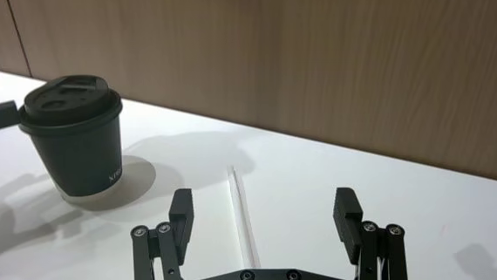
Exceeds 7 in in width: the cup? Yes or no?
no
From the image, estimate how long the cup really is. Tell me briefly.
Measured along its longest side, the cup is about 4.6 in.
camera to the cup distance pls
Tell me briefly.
Relative to the camera, the cup sits at a depth of 11.2 in.
